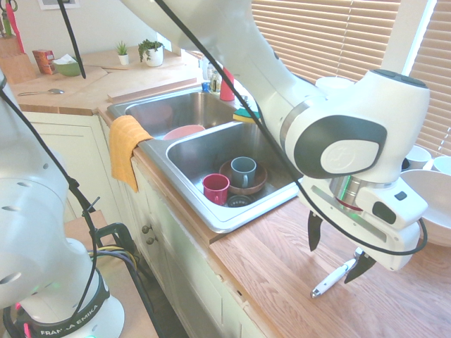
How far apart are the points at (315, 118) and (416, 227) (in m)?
0.214
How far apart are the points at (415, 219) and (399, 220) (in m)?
0.023
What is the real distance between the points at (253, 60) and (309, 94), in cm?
8.4
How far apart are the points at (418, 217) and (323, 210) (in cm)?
14.3
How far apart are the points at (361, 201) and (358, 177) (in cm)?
3.5
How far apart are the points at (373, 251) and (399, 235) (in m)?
0.061
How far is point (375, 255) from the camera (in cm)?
41.0
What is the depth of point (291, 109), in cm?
35.2
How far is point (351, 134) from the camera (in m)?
0.302
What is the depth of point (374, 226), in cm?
40.2
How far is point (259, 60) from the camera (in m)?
0.361
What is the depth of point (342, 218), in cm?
44.6
